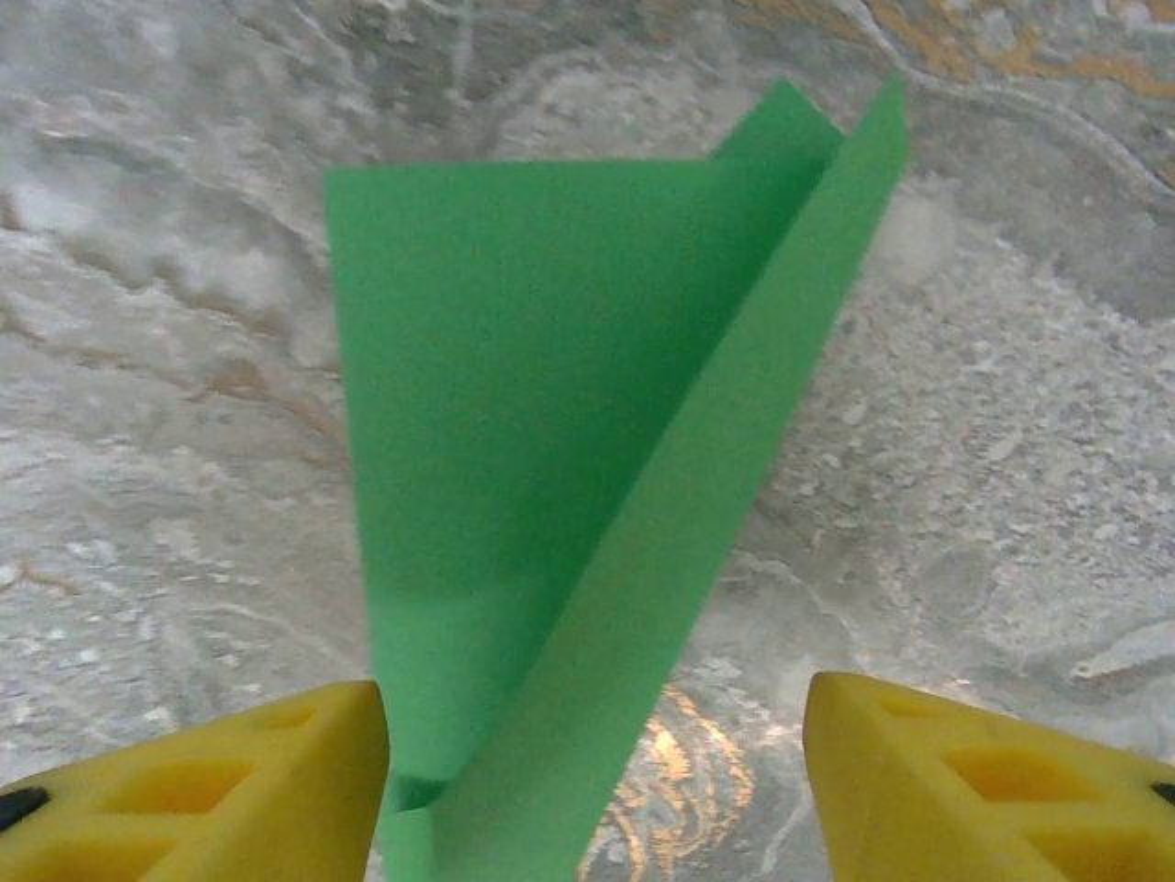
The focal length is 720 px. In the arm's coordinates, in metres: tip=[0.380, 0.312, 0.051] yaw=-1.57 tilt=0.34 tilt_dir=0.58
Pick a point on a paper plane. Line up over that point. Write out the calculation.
Paper plane: at (551, 425)
Going straight down, the gripper lands at: (617, 658)
Error right in the picture ≈ -0.011 m
Error up in the picture ≈ 0.035 m
Picture right, in the arm's axes = (cos(yaw), sin(yaw)) = (cos(-1.57), sin(-1.57)) = (0.001, -1.000)
Picture up, in the arm's axes = (-sin(yaw), cos(yaw)) = (1.000, 0.001)
Move = error right · picture right + error up · picture up = -0.011 · (0.001, -1.000) + 0.035 · (1.000, 0.001) = (0.035, 0.011) m
New position = tip + move = (0.380, 0.312) + (0.035, 0.011) = (0.415, 0.323) m
Length of the move = √(0.035² + 0.011²) = 0.037 m
Already lined up (within 0.02 m)? 0.037 ≥ 0.02, so no
